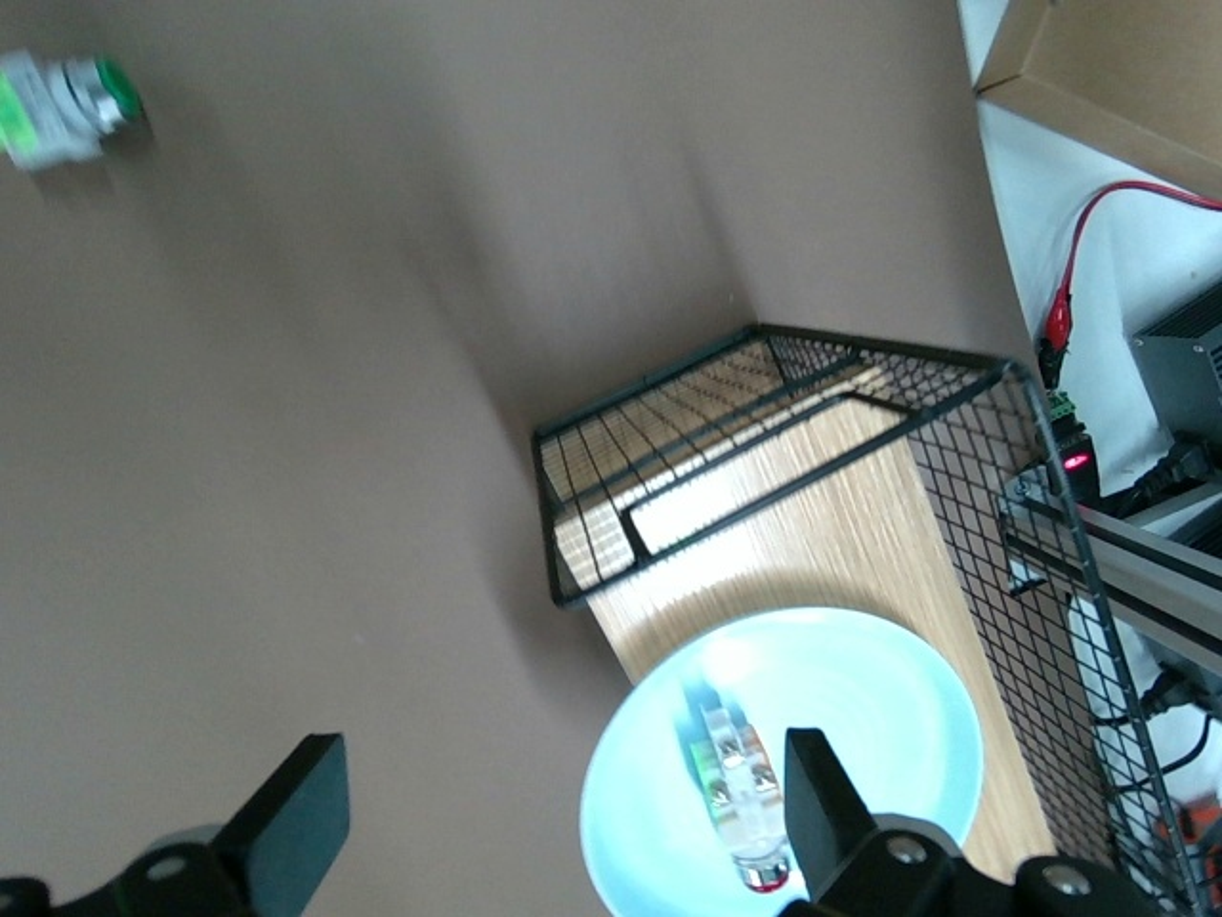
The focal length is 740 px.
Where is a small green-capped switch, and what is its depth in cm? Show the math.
Pixel: (58, 106)
Opposite edges: (73, 58), (73, 163)
Span in the image = 163 - 58 = 105 px
True span ≈ 4.9 cm
Depth = focal length × true span / span in the image = 740 × 4.9 / 105 = 34.5 cm
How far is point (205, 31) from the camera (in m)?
0.381
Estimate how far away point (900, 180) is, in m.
0.451
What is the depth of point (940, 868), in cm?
10.0
